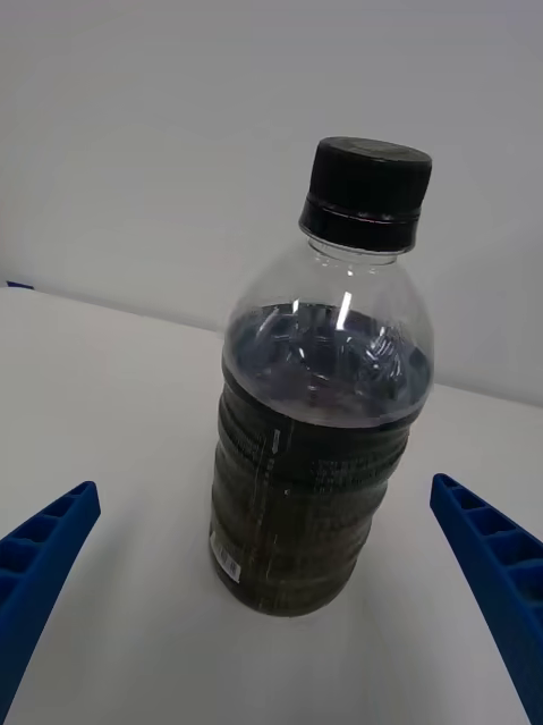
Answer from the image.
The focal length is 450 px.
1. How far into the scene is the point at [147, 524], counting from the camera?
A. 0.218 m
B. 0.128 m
A.
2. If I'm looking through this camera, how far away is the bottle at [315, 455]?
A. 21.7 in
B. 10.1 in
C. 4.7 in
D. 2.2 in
C.
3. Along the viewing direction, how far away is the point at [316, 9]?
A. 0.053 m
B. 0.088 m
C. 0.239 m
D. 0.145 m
C.
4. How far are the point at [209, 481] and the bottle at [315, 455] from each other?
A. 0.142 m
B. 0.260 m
A.
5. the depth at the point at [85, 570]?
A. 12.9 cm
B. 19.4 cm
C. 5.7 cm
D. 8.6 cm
B.
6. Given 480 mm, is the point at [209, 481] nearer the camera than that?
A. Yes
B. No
A.
